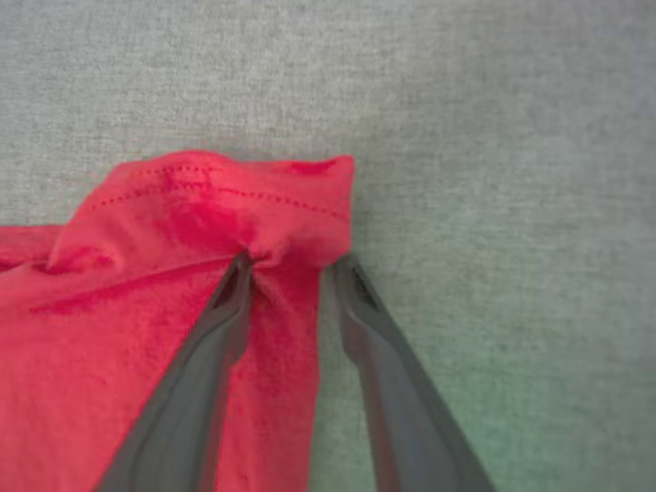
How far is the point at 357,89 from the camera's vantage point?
0.353ft

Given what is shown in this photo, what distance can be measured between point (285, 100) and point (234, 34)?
0.097ft

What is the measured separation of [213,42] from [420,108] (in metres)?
0.073

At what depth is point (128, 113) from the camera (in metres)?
0.111

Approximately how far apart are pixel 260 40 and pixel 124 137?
0.058 m

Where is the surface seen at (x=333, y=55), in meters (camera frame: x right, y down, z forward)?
(0.002, -0.062, 0.107)

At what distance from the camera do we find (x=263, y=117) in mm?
109

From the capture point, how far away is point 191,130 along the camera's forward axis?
0.362ft

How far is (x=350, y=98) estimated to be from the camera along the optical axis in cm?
10.8

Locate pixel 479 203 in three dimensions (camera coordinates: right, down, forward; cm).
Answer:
(4.5, -1.3, 10.5)

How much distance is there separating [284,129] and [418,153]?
4.3 cm

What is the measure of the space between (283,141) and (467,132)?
0.184 ft

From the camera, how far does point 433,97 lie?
105 mm

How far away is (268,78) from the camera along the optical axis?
0.109 m

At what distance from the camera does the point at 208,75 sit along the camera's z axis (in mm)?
110

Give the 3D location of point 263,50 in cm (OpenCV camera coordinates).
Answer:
(-2.2, -6.6, 10.9)

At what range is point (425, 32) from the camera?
104 millimetres
